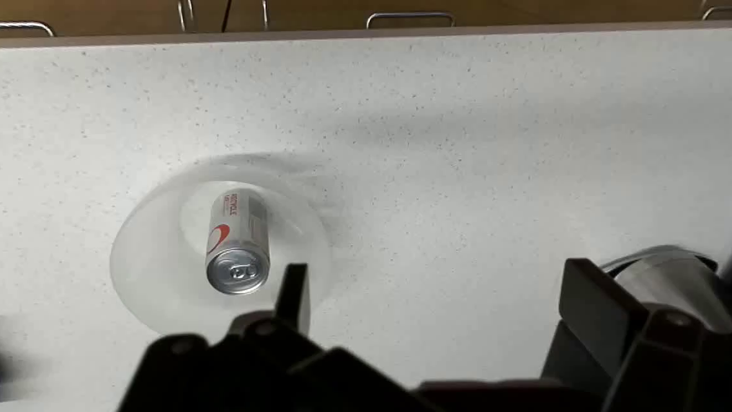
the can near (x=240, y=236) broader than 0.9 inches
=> Yes
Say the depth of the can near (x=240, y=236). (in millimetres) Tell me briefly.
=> The range from the camera to the can near (x=240, y=236) is 412 millimetres.
